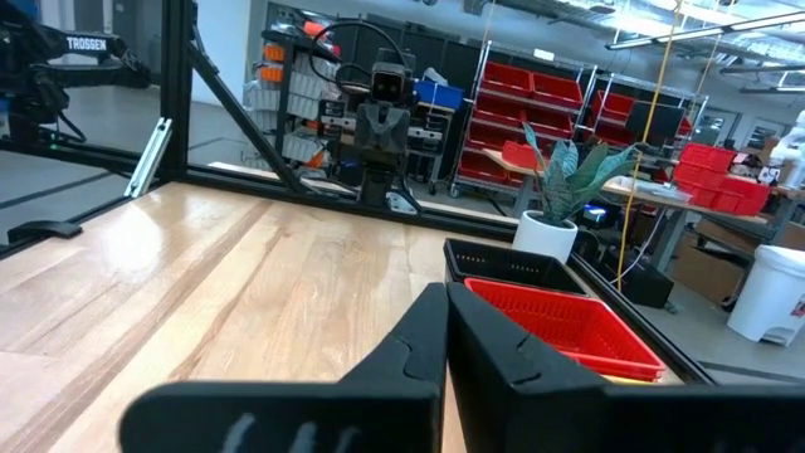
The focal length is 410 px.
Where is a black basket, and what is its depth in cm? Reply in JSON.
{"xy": [476, 259], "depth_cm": 54.2}
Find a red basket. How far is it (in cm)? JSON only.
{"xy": [574, 322], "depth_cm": 42.0}
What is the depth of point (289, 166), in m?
0.722
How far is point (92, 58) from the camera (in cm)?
77.6
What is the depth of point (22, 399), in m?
0.261
